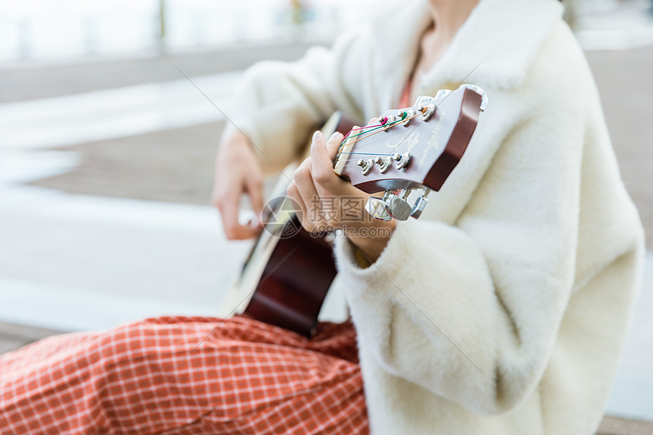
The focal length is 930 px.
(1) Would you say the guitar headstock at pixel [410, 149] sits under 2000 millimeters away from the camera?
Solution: Yes
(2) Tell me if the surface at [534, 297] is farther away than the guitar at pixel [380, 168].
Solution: Yes
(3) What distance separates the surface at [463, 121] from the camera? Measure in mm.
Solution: The distance from the camera to the surface at [463, 121] is 957 millimeters.
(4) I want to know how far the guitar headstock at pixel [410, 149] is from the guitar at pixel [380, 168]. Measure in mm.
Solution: A straight line from the guitar headstock at pixel [410, 149] to the guitar at pixel [380, 168] would be 53 millimeters long.
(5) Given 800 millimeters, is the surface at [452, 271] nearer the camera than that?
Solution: No
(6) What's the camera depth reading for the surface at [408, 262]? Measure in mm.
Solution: The scene depth at the surface at [408, 262] is 1216 millimeters.
